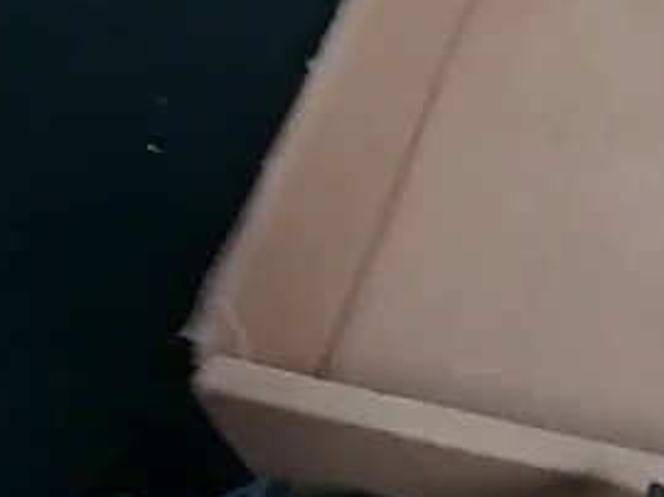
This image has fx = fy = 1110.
[request] depth from camera for the surface at (50, 262)
[A] 15.2 centimeters
[B] 35.5 centimeters
[C] 23.3 centimeters
[D] 10.0 centimeters
[reply] [C] 23.3 centimeters
[request] Which one is farther, camera-wise: the surface at (28, 453) or the surface at (1, 143)?
[A] the surface at (28, 453)
[B] the surface at (1, 143)
[reply] [B] the surface at (1, 143)
[request] Is the distance from the camera to the surface at (360, 429) smaller than the distance from the camera to the surface at (185, 207)?
[A] Yes
[B] No
[reply] [A] Yes
[request] distance from the surface at (463, 493) to the surface at (360, 429)?
[reply] 2.1 centimeters
